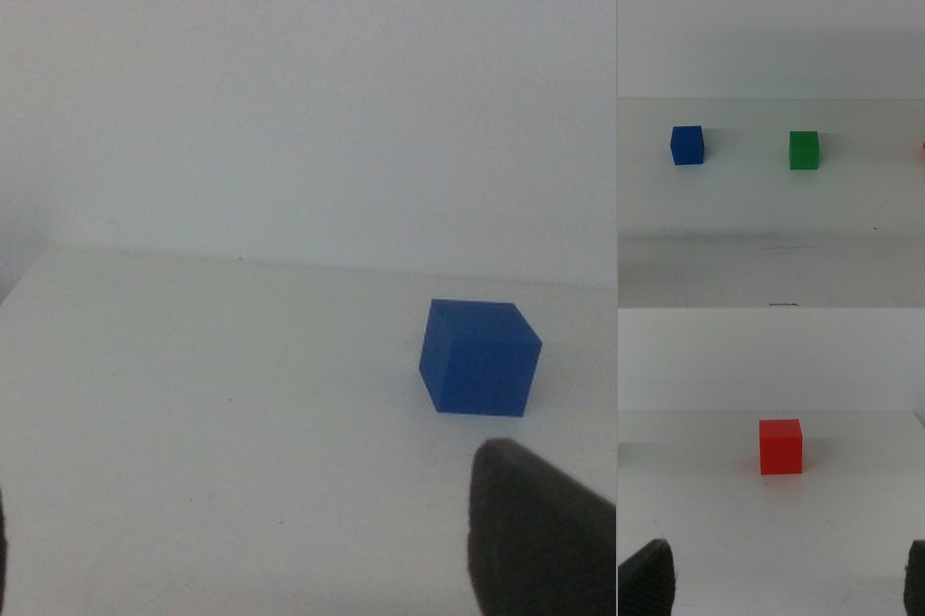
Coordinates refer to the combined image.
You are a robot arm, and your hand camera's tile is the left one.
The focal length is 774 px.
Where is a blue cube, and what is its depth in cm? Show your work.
Pixel: (478, 356)
Edge pixels: (422, 354), (536, 362)
Span in the image = sqrt((536 - 422)^2 + (362 - 354)^2) = 114 px
Real span ≈ 6.9 cm
Distance from the camera = focal length * real span / span in the image = 774 * 6.9 / 114 = 46.8 cm
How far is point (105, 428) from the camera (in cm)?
43.9
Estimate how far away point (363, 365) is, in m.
0.514
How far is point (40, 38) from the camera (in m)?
0.588
